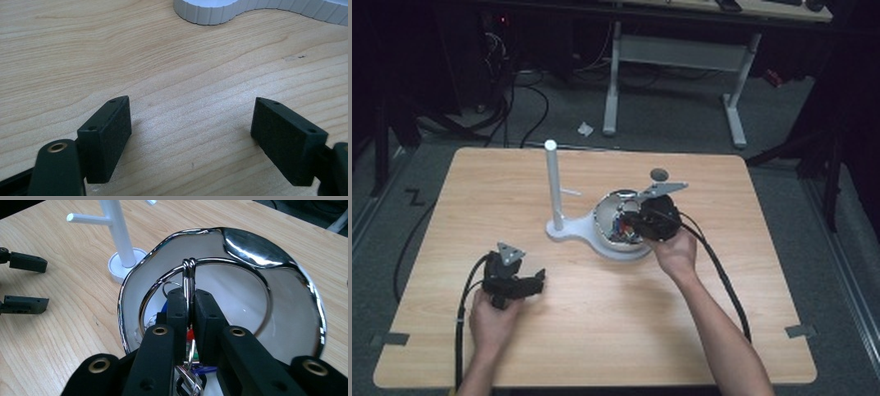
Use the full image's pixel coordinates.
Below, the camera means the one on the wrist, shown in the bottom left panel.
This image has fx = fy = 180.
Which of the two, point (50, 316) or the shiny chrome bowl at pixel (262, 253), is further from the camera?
Point (50, 316).
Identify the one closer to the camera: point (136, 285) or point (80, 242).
Point (136, 285).
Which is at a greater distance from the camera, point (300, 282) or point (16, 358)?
Point (16, 358).
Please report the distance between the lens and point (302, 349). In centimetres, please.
9.7 cm.
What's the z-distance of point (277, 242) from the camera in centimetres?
27.4 cm.
